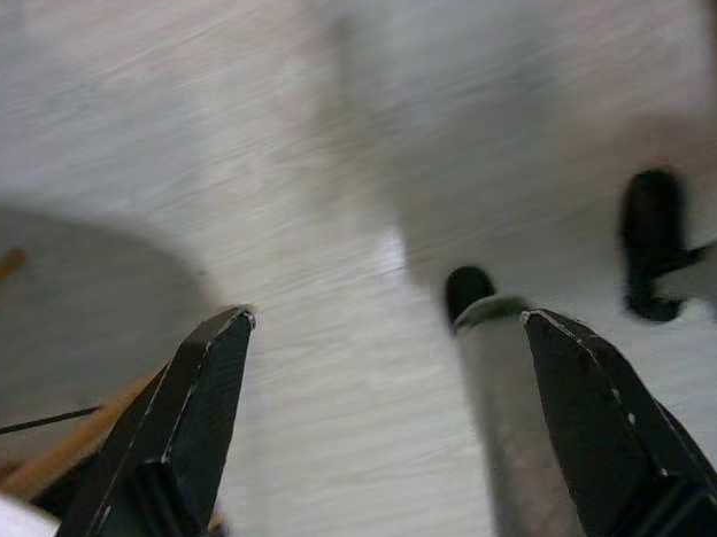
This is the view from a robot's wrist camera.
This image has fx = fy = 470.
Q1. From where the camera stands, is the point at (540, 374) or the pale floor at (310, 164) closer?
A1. The point at (540, 374) is closer.

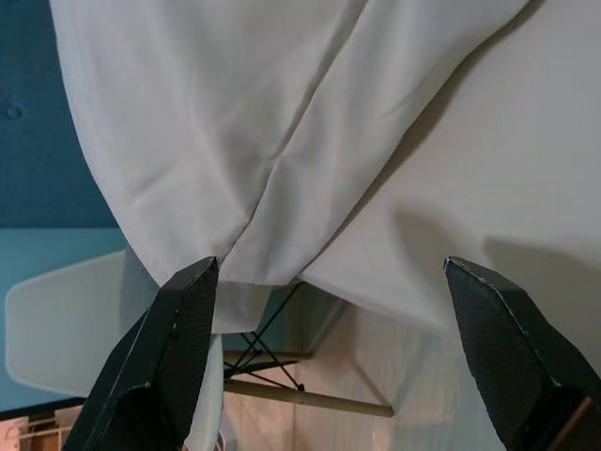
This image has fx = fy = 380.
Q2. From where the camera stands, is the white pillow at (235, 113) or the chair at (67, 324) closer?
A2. The white pillow is closer.

